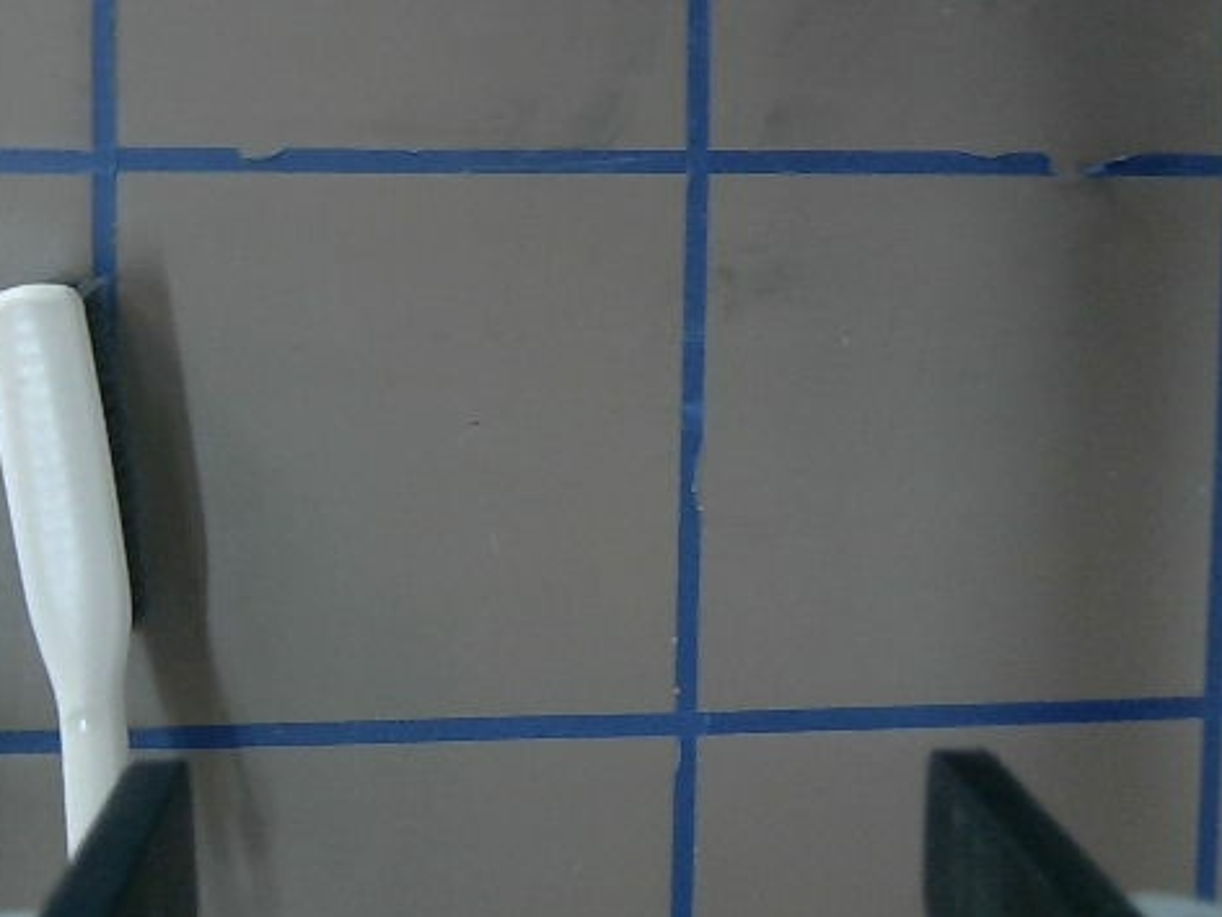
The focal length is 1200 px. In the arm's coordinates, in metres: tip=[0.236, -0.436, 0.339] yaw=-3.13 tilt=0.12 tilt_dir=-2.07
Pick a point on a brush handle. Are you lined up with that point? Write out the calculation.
Brush handle: pixel (34, 335)
Going straight down, the gripper lands at: (449, 496)
Error right in the image ≈ -0.151 m
Error up in the image ≈ 0.069 m
Image right, in the arm's axes = (cos(yaw), sin(yaw)) = (cos(-3.13), sin(-3.13)) = (-1.000, -0.012)
Image up, in the arm's axes = (-sin(yaw), cos(yaw)) = (0.012, -1.000)
Move = error right × image right + error up × image up = -0.151 × (-1.000, -0.012) + 0.069 × (0.012, -1.000) = (0.152, -0.067) m
New position = tip + move = (0.236, -0.436) + (0.152, -0.067) = (0.388, -0.503) m
Distance to move = √(0.152² + (-0.067)²) = 0.166 m
Lined up (within 0.02 m)? 0.166 ≥ 0.02, so no
